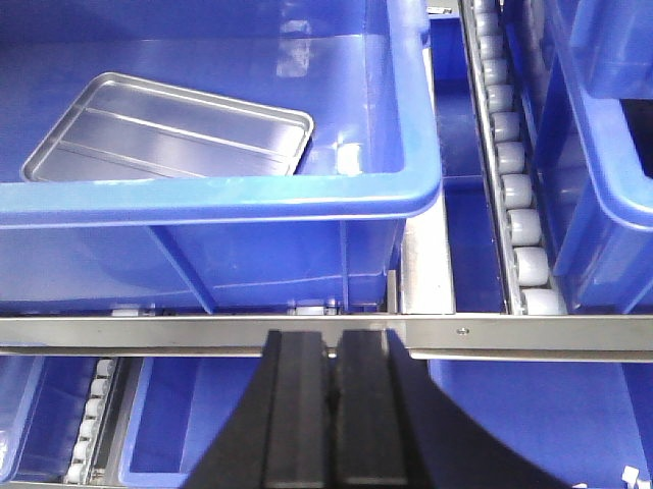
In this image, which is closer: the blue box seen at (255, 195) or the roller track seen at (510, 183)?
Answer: The blue box
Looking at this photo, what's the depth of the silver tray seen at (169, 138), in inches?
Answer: Roughly 19.4 in
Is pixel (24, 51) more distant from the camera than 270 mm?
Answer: Yes
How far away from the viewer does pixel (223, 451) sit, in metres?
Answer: Roughly 0.076 m
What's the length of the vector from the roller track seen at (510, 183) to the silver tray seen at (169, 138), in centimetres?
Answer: Roughly 32.2 cm
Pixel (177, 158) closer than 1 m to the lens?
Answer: Yes
